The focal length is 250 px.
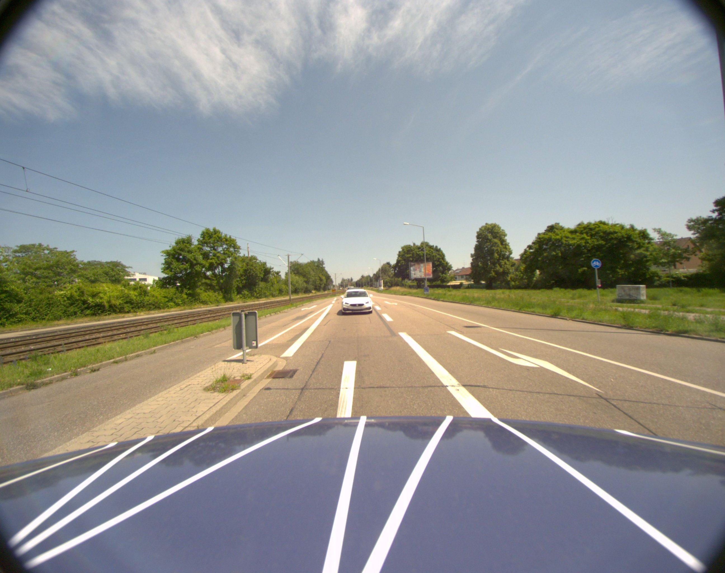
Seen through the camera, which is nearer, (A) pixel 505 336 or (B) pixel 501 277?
(A) pixel 505 336

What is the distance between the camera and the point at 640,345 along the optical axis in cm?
654

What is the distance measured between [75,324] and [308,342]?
72.9 feet

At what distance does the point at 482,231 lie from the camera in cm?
5839

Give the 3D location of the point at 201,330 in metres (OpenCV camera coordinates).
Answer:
(-7.14, 1.79, 11.19)

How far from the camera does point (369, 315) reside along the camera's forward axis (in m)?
14.8

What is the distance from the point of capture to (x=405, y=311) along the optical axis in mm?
16341

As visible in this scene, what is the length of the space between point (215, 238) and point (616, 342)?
139 feet

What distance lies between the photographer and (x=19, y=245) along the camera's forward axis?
60.4 m

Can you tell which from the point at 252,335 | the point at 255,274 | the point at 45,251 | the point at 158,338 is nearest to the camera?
the point at 252,335

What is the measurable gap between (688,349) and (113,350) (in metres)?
15.8

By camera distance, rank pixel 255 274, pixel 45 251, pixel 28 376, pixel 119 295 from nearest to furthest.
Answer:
pixel 28 376 < pixel 119 295 < pixel 255 274 < pixel 45 251

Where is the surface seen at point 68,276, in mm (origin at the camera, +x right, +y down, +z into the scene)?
(-64596, -2889, 55708)

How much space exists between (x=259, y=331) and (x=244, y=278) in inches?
1529

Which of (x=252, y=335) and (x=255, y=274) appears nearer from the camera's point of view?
(x=252, y=335)

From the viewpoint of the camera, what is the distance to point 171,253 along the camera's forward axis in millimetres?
30078

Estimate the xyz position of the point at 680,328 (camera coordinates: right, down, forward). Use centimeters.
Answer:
(985, 121, 793)

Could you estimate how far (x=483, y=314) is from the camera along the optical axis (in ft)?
45.4

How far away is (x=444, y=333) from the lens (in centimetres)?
884

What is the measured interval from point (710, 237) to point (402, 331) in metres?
37.3

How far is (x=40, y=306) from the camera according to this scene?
58.2 ft

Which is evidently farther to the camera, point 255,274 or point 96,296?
point 255,274

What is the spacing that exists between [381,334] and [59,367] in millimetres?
8395
